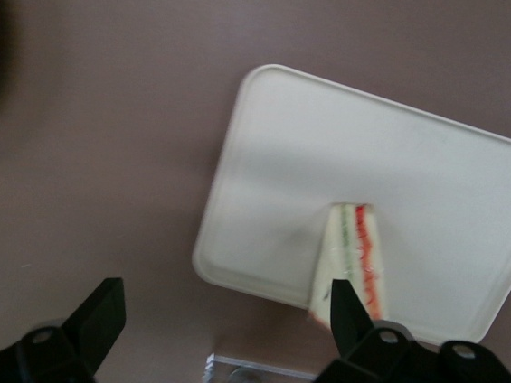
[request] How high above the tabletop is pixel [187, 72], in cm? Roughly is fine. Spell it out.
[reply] Zero centimetres.
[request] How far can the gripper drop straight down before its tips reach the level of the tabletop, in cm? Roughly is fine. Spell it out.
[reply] Twenty-four centimetres.
